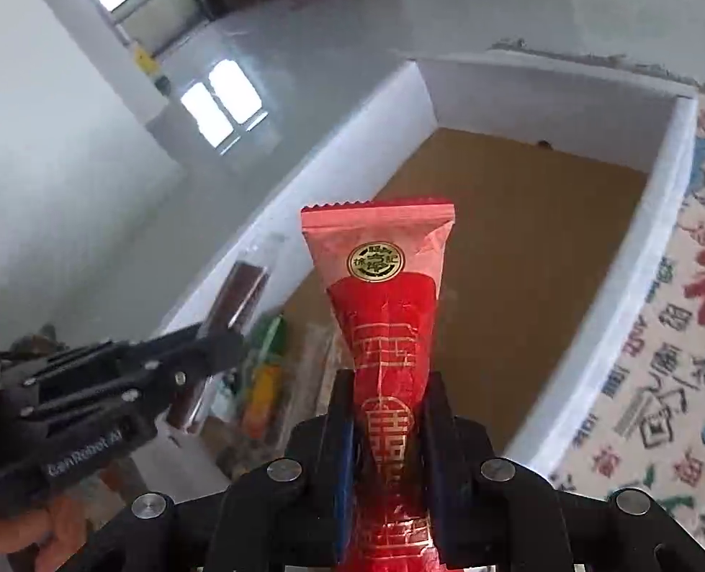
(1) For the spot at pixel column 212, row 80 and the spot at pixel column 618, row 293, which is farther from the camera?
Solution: The spot at pixel column 212, row 80 is farther.
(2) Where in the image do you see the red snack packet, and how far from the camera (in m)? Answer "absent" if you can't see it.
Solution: column 389, row 312, 0.113 m
